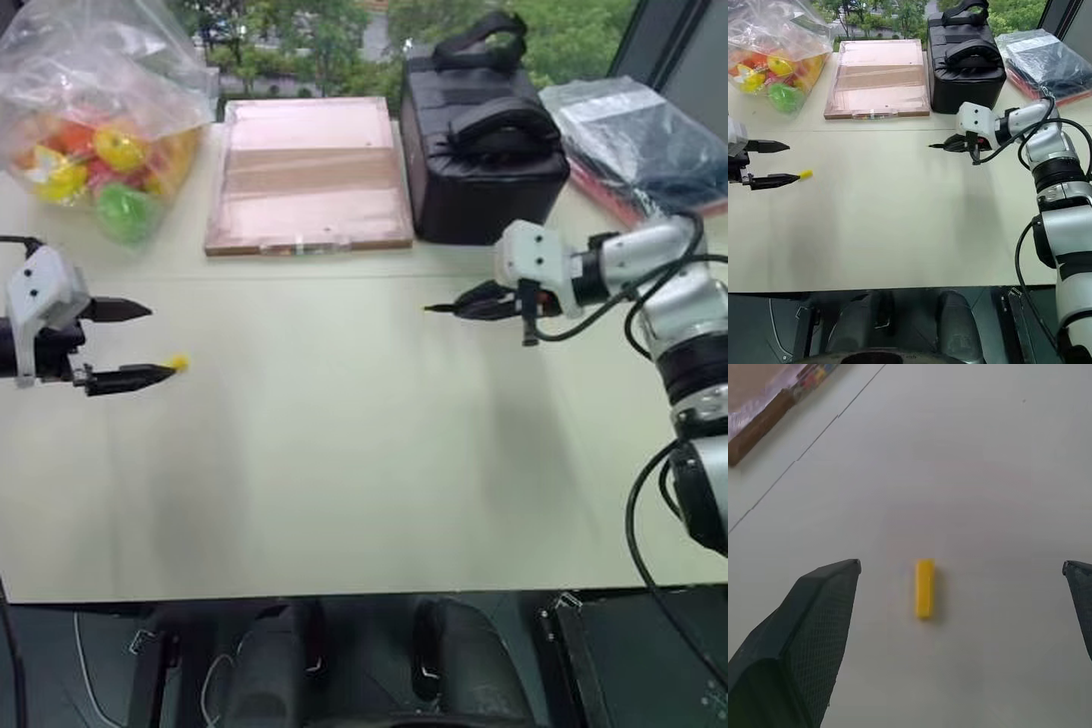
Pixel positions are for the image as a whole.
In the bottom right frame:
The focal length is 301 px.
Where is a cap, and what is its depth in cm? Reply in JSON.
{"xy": [925, 587], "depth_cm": 17.3}
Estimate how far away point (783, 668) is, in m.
0.06
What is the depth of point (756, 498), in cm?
23.3
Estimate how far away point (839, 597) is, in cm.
8.2
